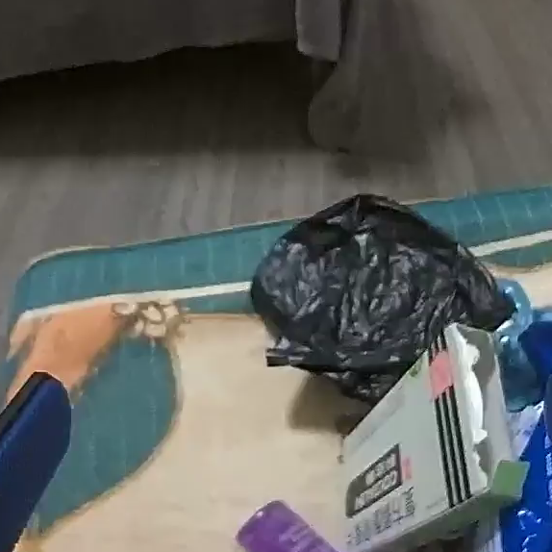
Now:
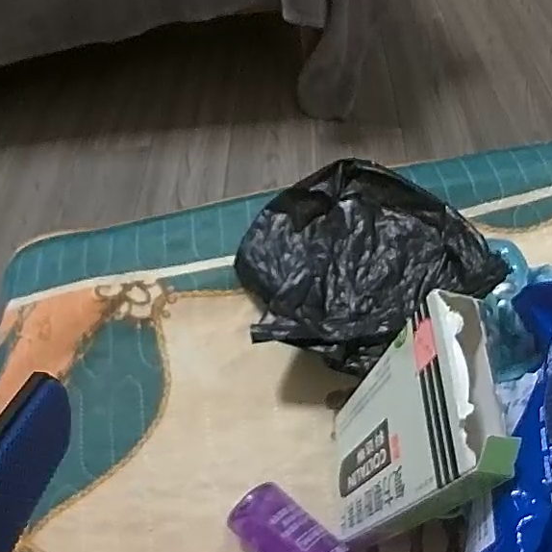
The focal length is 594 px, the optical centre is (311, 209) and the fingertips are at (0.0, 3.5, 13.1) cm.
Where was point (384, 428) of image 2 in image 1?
[396, 452]
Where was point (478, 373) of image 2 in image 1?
[490, 401]
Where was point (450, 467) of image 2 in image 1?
[463, 488]
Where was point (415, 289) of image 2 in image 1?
[425, 322]
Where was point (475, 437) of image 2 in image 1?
[487, 460]
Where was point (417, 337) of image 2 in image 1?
[434, 366]
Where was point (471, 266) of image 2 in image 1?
[480, 303]
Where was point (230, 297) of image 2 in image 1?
[243, 321]
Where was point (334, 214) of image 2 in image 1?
[349, 247]
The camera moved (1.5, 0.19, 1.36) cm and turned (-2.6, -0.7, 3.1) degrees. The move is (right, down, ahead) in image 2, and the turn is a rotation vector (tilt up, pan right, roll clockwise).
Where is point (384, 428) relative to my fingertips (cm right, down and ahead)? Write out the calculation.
In image 1: (396, 452)
Lens distortion: too large to triangulate
Estimated depth: about 22.9 cm
Right of the camera: about 3.0 cm
Down from the camera: about 8.9 cm
From the fingertips = (right, down, depth) - fingertips = (3.0, 8.9, 22.9) - (0.0, 3.5, 13.1) = (3.0, 5.4, 9.8) cm
Between the fingers? no
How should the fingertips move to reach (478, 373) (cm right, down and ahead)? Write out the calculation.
In image 1: (490, 401)
Lens distortion: too large to triangulate
Estimated depth: about 18.6 cm
Right of the camera: about 5.5 cm
Down from the camera: about 5.4 cm
From the fingertips = (right, down, depth) - fingertips = (5.5, 5.4, 18.6) - (0.0, 3.5, 13.1) = (5.5, 1.9, 5.5) cm
Between the fingers? no
